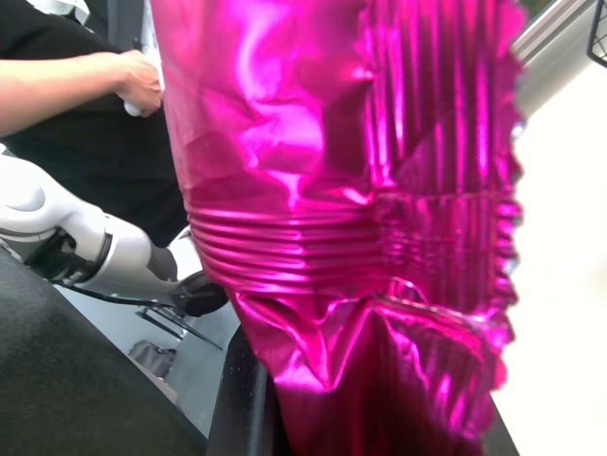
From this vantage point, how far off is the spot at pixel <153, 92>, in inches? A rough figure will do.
About 26 in.
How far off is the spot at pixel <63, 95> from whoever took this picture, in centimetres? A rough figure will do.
About 55 cm.
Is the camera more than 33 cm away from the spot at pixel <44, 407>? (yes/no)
No.
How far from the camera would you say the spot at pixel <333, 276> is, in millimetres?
About 60 mm.
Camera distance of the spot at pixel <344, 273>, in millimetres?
About 60 mm.
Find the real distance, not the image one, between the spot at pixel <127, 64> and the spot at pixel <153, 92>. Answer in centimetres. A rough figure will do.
About 6 cm.
